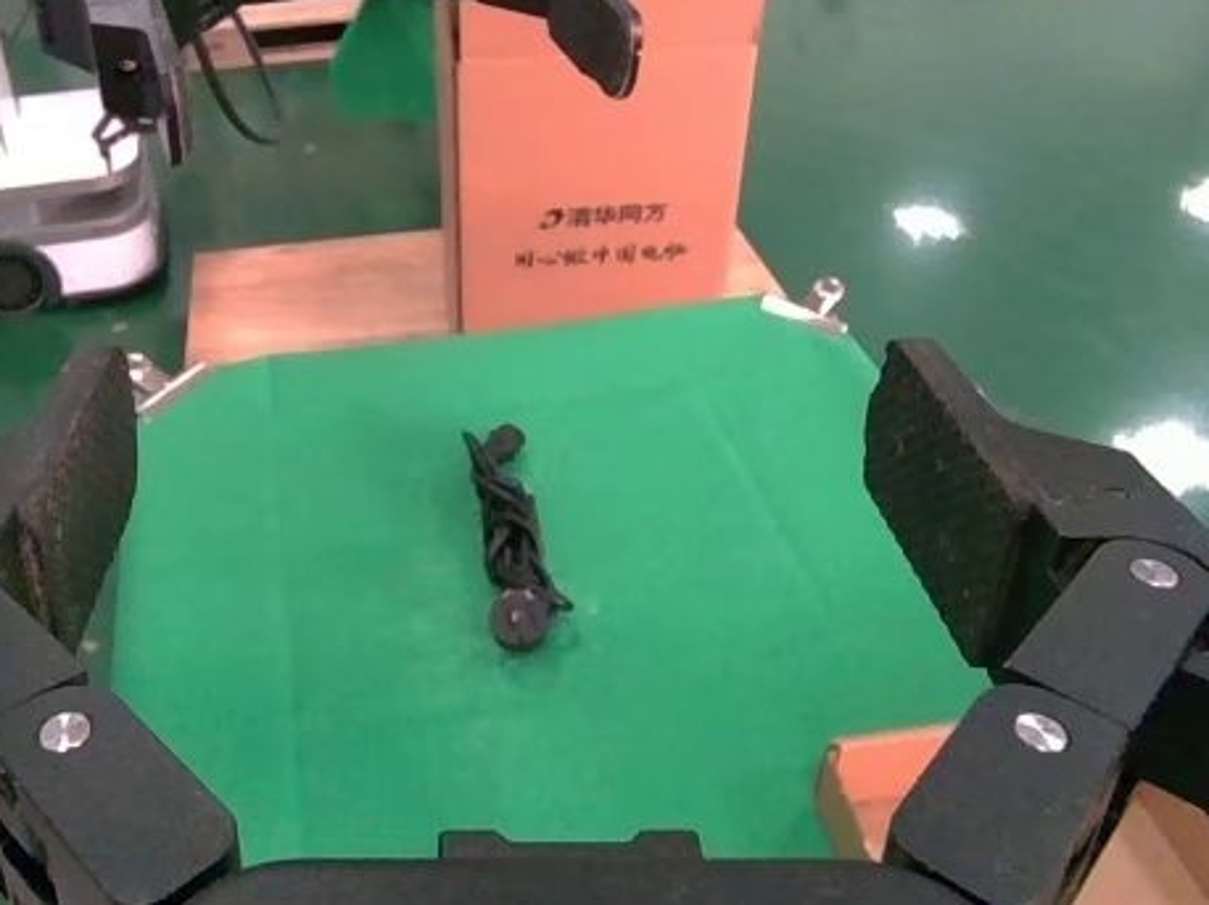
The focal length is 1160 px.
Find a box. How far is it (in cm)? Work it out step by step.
Position in the image: (587, 178)
Opposite edges: (442, 105), (751, 105)
Size in pixels = 751 − 442 = 309 px
True size ≈ 43.0 cm
Depth = focal length × true size / size in pixels = 1160 × 43.0 / 309 = 161.4 cm
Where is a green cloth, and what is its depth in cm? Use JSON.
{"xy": [315, 671], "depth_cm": 70.9}
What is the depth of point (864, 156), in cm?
265.6
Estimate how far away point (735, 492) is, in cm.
82.4
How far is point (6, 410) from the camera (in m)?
2.218
